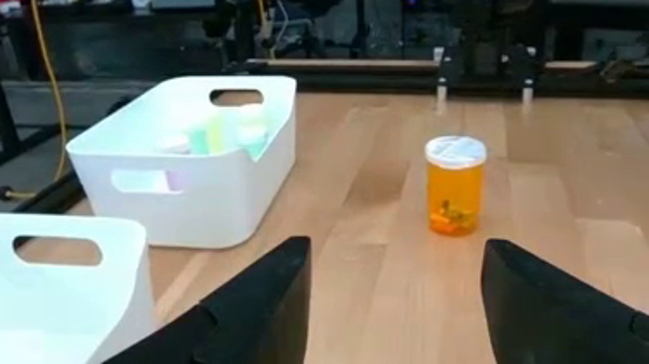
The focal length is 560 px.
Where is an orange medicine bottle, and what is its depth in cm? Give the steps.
Location: (454, 152)
Endpoints: (455, 137), (455, 235)
Apparent span = 235 − 137 = 98 px
True span ≈ 7.6 cm
Distance = focal length × true span / apparent span = 560 × 7.6 / 98 = 43.4 cm
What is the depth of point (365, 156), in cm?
58.5
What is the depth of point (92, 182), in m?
0.41
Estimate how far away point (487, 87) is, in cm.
72.8
